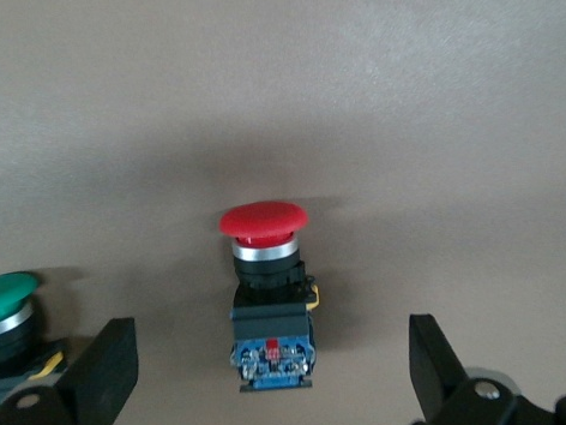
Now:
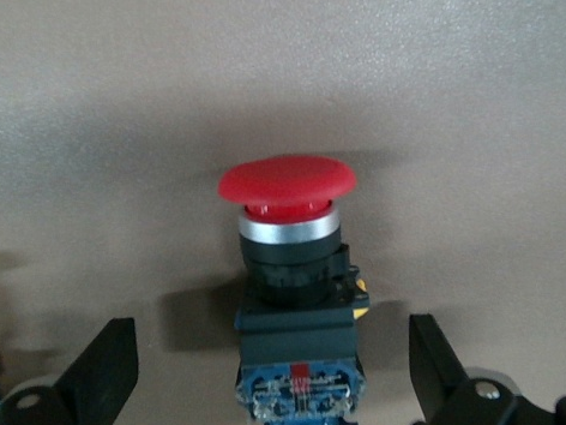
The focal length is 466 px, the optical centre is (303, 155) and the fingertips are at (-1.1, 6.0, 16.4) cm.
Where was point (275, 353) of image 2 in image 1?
[256, 332]
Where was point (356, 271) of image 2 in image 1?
[311, 279]
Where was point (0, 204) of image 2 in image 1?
[67, 232]
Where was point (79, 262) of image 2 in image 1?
[125, 274]
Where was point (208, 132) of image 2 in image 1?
[208, 170]
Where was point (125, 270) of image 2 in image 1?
[156, 279]
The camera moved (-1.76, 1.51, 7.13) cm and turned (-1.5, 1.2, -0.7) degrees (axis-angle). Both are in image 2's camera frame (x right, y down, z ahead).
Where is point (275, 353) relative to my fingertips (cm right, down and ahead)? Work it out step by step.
In image 1: (256, 332)
Lens distortion: small
Corrected for the turn = (256, 332) rotated by (1.5, -1.2, 0.7) degrees = (245, 318)
Shift in y = 318 - 353 = -35 px
Pixels from centre = 318 - 155 = 163 px
Depth = (focal length * move down - pixels from centre * move ahead) / shift = (466 * 1.51 - 163 * 7.13) / (-35) = (703.66 - 1162.19) / (-35) = -458.53 / (-35) = 13.1 cm
Right of the camera = (x - centre x) * depth / focal length = (275 - 303) * 13.1 / 466 = -0.8 cm
Down from the camera = (y - centre y) * depth / focal length = (353 - 155) * 13.1 / 466 = 5.6 cm
Offset = (right, down, depth) - fingertips = (-0.8, 5.6, 13.1) - (-1.1, 6.0, 16.4) = (0.3, -0.4, -3.3) cm
Would the fingertips close on that exact spot? maybe
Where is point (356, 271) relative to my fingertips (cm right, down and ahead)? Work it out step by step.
In image 1: (311, 279)
Lens distortion: small
Corrected for the turn = (311, 279) rotated by (1.5, -1.2, 0.7) degrees = (300, 266)
Shift in x = 300 - 356 = -56 px
Pixels from centre = 300 - 303 = -3 px
Depth = (focal length * move right - pixels from centre * move ahead) / shift = (466 * (-1.76) - (-3) * 7.13) / (-56) = (-820.16 - (-21.39)) / (-56) = -798.77 / (-56) = 14.3 cm
Right of the camera = (x - centre x) * depth / focal length = (356 - 303) * 14.3 / 466 = 1.6 cm
Down from the camera = (y - centre y) * depth / focal length = (271 - 155) * 14.3 / 466 = 3.6 cm
Offset = (right, down, depth) - fingertips = (1.6, 3.6, 14.3) - (-1.1, 6.0, 16.4) = (2.7, -2.4, -2.1) cm
Would the fingertips close on that exact spot? no
